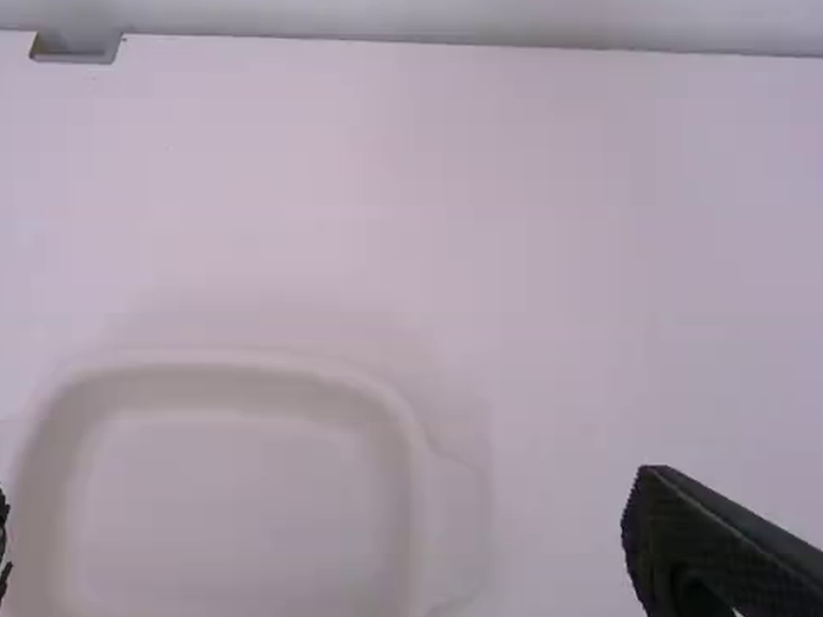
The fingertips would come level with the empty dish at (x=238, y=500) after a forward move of 16.8 centimeters.
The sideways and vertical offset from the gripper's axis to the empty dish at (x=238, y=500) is 3.9 centimeters left and 17.1 centimeters down.
